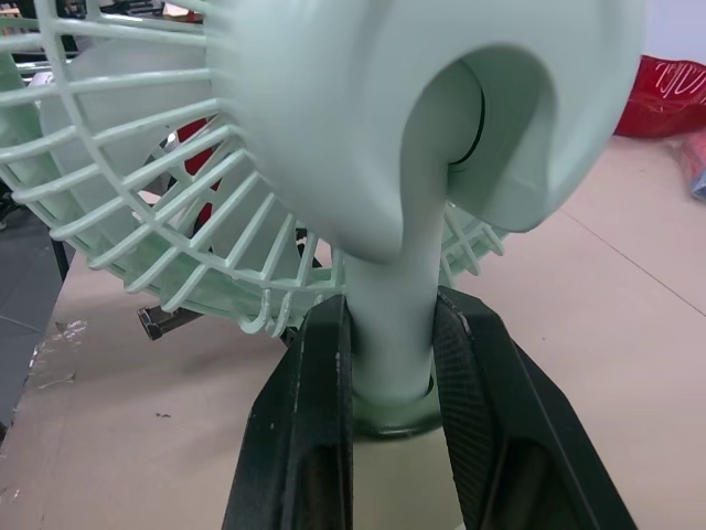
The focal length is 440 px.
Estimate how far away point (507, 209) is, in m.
0.065
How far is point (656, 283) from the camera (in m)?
0.272
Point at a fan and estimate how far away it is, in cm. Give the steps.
Location: (447, 166)
Opposite edges: (33, 209), (554, 209)
Size in the image = 554 - 33 = 521 px
True size: about 8.6 cm
Depth = focal length * true size / size in the image = 440 * 8.6 / 521 = 7.3 cm
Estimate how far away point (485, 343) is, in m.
0.069
